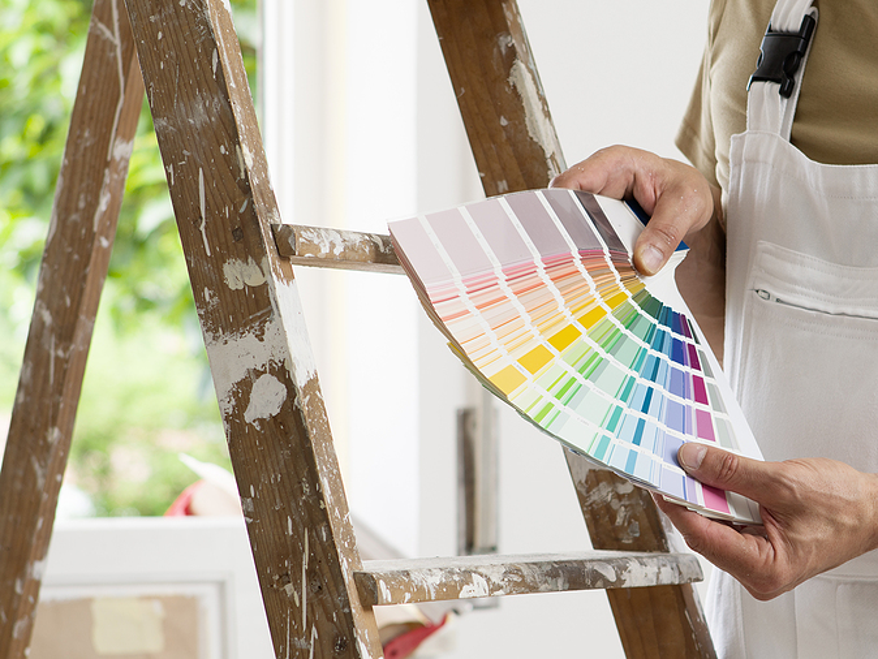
(1) Which is closest to the camera between the overall buckle at (783, 56) and the paint sample card?
Solution: The paint sample card.
(2) How far into the scene is the chest pocket, counting from the camera (centimeters)?
Solution: 89.4 cm.
(3) longest dimension the paint sample card
In centimeters, please.
Solution: 25.9 cm.
(4) Need to know how long the overall buckle at (783, 56) is before moving on. In centimeters, please.
Solution: 6.7 cm.
